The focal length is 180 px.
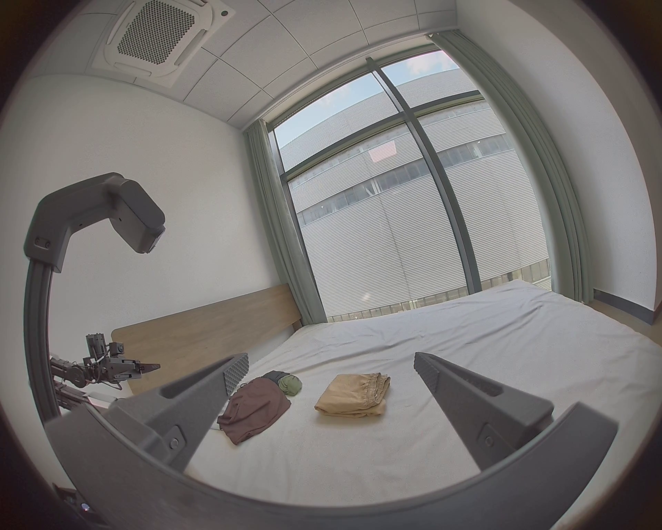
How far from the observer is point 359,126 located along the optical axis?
1509 mm

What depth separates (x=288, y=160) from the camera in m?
1.893

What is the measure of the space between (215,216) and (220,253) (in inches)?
13.01

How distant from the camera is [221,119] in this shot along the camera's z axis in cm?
154.2

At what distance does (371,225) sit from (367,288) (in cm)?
57.5

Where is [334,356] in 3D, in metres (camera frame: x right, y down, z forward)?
(0.024, 0.515, 0.957)

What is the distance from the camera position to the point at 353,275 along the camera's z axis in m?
1.665

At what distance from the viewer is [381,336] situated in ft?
3.405

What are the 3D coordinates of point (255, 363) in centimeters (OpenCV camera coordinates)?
(-51.6, 66.9, 108.5)

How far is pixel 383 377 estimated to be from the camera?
1.932 ft

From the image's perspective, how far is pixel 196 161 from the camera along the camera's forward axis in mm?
1240

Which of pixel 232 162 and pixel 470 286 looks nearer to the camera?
pixel 470 286

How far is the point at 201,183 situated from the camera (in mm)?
1266

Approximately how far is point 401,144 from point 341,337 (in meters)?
1.733

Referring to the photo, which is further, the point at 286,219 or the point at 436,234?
the point at 286,219

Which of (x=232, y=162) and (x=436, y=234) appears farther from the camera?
(x=232, y=162)

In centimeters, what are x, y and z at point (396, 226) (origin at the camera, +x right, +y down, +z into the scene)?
(57.7, -34.2, 148.5)

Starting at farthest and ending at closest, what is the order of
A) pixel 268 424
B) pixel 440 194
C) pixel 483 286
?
pixel 440 194 > pixel 483 286 > pixel 268 424

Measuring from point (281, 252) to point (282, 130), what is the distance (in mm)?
1598

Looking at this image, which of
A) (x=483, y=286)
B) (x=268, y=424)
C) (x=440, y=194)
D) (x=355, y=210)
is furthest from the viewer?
(x=355, y=210)

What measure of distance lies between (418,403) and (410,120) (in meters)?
1.908

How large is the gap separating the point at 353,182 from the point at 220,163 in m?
1.356

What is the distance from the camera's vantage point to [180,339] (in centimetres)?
80.1
